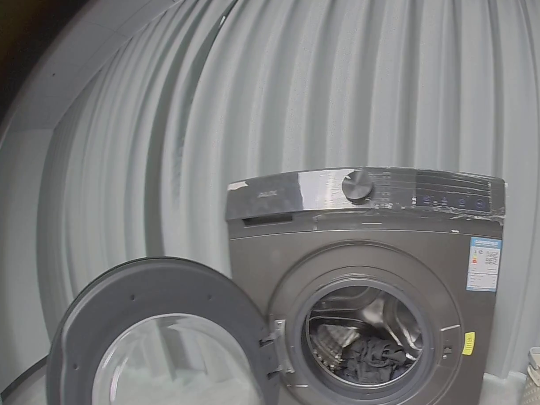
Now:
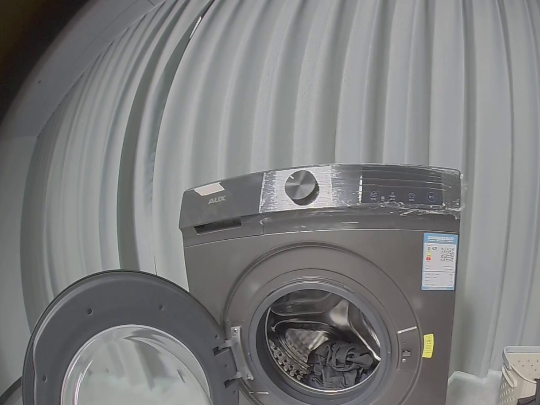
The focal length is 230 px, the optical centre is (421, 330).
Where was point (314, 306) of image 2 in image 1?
[347, 304]
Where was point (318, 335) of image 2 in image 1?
[349, 331]
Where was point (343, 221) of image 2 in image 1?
[396, 222]
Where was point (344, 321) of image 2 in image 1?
[378, 319]
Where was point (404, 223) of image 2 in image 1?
[453, 227]
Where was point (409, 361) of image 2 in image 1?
[450, 357]
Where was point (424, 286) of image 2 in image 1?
[469, 286]
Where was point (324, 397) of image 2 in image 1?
[361, 391]
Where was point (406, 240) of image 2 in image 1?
[455, 243]
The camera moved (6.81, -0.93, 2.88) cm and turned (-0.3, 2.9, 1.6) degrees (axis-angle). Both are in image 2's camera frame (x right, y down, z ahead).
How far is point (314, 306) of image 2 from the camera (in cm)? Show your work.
Match in image 1: (347, 304)
Lens distortion: too large to triangulate
Estimated depth ≈ 72.0 cm
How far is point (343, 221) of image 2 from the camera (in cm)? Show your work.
Match in image 1: (396, 222)
Lens distortion: too large to triangulate
Estimated depth ≈ 38.3 cm
